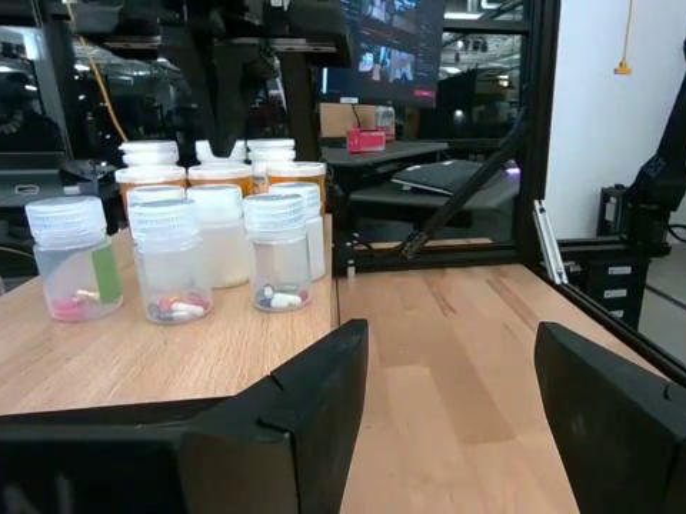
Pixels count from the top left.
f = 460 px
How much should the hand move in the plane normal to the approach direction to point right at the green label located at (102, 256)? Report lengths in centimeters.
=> In the gripper's frame, pointing the fingers straight at the green label located at (102, 256) calls for a shift of 16.5 cm left and 2.0 cm down.
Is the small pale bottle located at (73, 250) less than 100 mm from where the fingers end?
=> No
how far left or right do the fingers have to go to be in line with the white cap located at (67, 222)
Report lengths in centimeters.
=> Just about 17.4 cm left.
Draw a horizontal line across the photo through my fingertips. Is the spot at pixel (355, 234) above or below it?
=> The spot at pixel (355, 234) appears above the fingertips in the photo.
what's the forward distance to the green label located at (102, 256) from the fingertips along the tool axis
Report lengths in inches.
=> The green label located at (102, 256) is 4.7 in ahead.
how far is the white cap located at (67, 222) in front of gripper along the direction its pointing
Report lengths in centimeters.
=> Still 11.4 cm.
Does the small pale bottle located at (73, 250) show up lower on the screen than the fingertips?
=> No.
